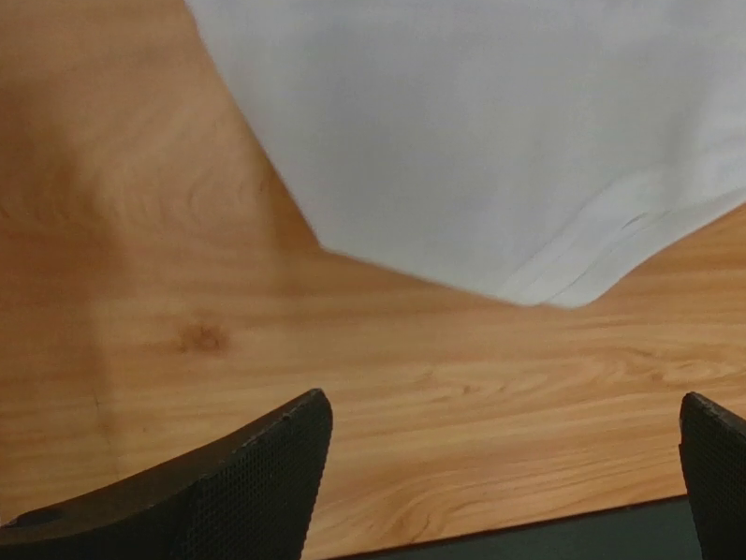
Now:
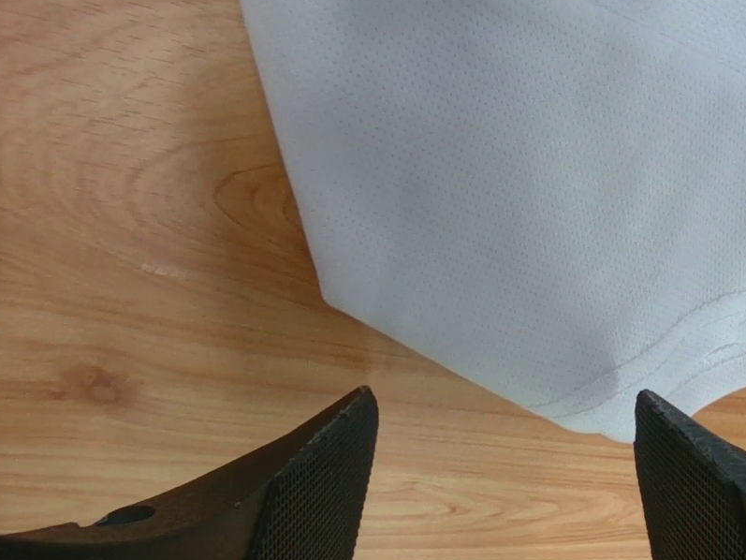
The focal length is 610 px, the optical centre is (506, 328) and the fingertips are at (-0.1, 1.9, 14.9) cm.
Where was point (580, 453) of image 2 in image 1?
[552, 328]
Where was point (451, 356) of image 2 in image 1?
[420, 270]
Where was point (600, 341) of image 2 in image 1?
[522, 233]
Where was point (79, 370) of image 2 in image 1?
[190, 330]
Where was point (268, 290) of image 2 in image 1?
[297, 250]
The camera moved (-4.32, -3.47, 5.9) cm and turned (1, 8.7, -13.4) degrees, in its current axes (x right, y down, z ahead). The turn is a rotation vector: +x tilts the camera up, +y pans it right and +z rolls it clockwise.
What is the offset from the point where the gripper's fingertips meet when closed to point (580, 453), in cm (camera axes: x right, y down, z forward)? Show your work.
Match in image 1: (552, 328)
Lens distortion: small
Without the rotation = (552, 328) rotated by (-1, -8.7, 13.4) degrees = (458, 338)
Parallax in x = 458 − 580 = -122 px
Pixels from centre = 458 − 506 = -48 px
Depth = (focal length × move right − pixels from centre × move ahead) / parallax = (610 × (-4.32) − (-48) × 5.9) / (-122) = (-2635.2 − (-283.2)) / (-122) = -2352 / (-122) = 19.3 cm
Right of the camera = (x − centre x) × depth / focal length = (580 − 506) × 19.3 / 610 = 2.3 cm
Down from the camera = (y − centre y) × depth / focal length = (453 − 328) × 19.3 / 610 = 4.0 cm
From the fingertips = (right, down, depth) − fingertips = (2.3, 4.0, 19.3) − (-0.1, 1.9, 14.9) = (2.4, 2.1, 4.4) cm
Between the fingers? no
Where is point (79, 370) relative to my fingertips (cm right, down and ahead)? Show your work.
Match in image 1: (190, 330)
Lens distortion: small
Without the rotation = (190, 330) rotated by (-1, -8.7, 13.4) degrees = (71, 249)
Parallax in y = 249 − 370 = -121 px
Pixels from centre = 249 − 328 = -79 px
Depth = (focal length × move down − pixels from centre × move ahead) / parallax = (610 × (-3.47) − (-79) × 5.9) / (-121) = (-2116.7 − (-466.1)) / (-121) = -1650.6 / (-121) = 13.6 cm
Right of the camera ≈ -9.7 cm
Down from the camera ≈ 0.9 cm
From the fingertips = (right, down, depth) − fingertips = (-9.7, 0.9, 13.6) − (-0.1, 1.9, 14.9) = (-9.6, -1.0, -1.3) cm
Between the fingers? no
